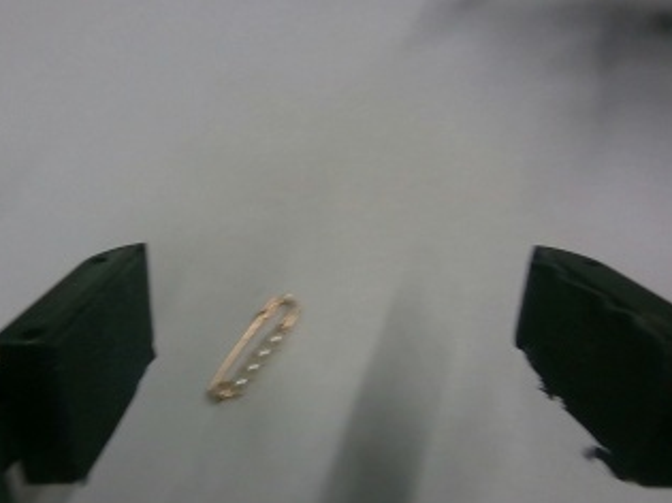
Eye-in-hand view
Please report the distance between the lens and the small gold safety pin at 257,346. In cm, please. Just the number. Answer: 14.4
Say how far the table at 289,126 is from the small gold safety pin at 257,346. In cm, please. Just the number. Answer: 10.6
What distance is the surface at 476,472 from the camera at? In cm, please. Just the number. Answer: 13.4
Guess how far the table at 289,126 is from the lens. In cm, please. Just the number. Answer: 20.7
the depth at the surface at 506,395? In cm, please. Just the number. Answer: 14.9
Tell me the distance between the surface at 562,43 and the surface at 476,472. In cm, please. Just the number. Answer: 25.3
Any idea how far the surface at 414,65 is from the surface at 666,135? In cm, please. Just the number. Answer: 12.8
